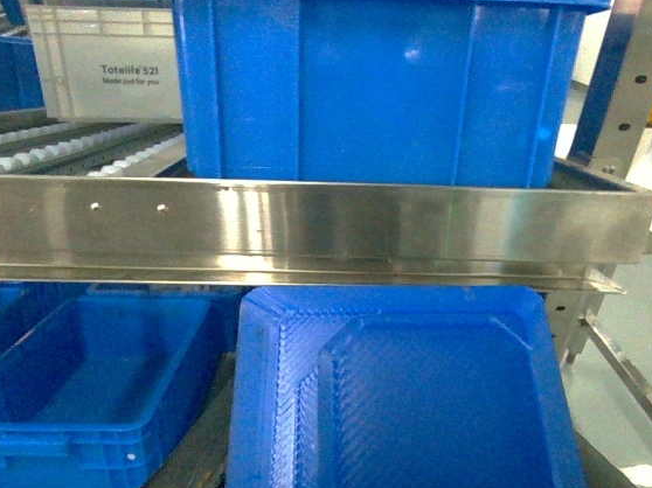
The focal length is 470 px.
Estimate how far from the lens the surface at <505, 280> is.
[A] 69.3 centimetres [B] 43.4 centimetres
B
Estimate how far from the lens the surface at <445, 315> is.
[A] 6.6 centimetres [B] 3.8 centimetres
A
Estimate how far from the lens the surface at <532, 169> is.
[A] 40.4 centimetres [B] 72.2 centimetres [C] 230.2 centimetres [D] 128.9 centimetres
A
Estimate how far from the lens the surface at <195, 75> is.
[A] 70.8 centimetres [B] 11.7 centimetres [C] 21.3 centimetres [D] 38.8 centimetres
D
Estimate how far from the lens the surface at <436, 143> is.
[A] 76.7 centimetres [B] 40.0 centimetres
B
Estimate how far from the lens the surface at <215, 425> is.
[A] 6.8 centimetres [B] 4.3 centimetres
A
